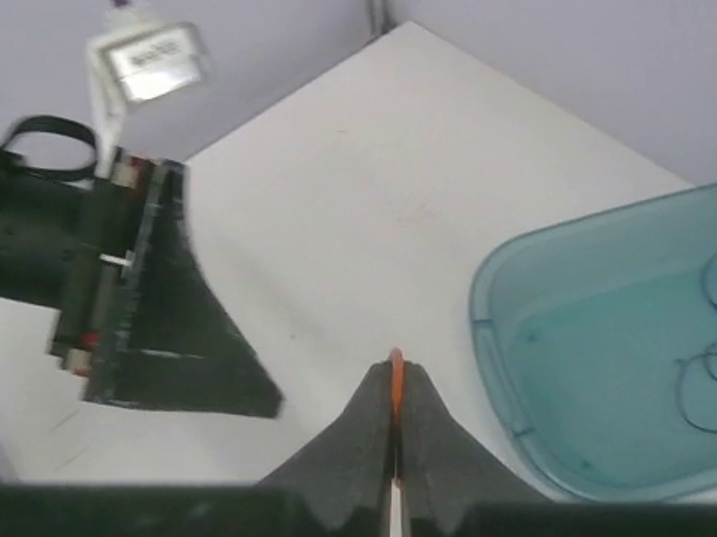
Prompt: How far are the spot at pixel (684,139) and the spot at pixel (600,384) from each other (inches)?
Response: 11.4 inches.

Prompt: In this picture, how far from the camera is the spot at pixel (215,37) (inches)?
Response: 32.2 inches.

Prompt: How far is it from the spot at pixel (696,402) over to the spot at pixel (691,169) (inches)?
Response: 10.7 inches.

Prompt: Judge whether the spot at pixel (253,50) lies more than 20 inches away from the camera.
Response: Yes.

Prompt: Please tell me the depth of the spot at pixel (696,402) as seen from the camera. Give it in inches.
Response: 21.3 inches.

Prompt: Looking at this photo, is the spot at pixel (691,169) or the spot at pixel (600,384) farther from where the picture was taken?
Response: The spot at pixel (691,169).

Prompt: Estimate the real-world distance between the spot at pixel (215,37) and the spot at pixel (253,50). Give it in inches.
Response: 2.3 inches.

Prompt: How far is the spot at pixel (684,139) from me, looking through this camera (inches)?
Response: 26.3 inches.

